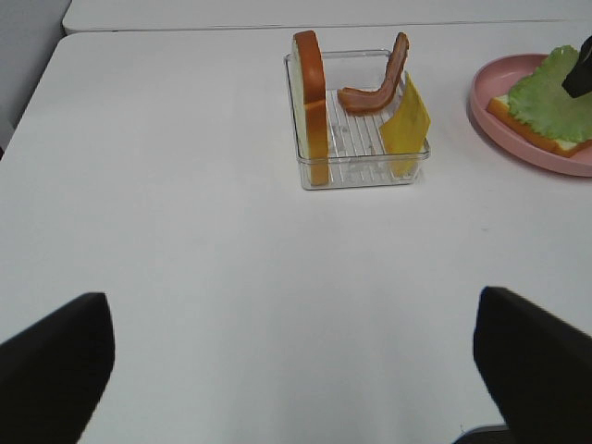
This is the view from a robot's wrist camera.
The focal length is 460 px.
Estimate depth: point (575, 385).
8.4 cm

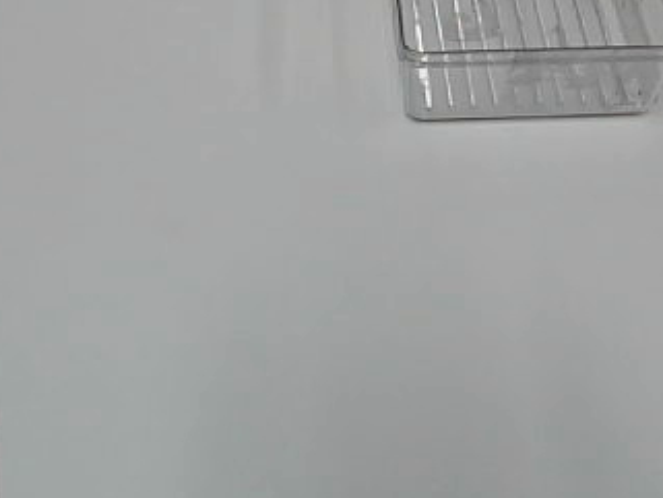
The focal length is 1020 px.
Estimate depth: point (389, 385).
40.7 cm

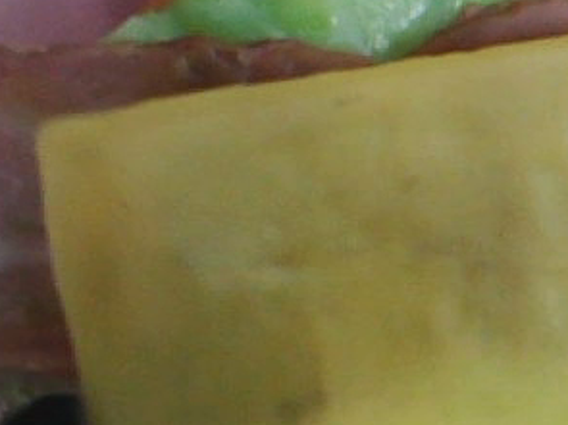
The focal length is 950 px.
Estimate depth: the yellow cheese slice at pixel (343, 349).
12.8 cm

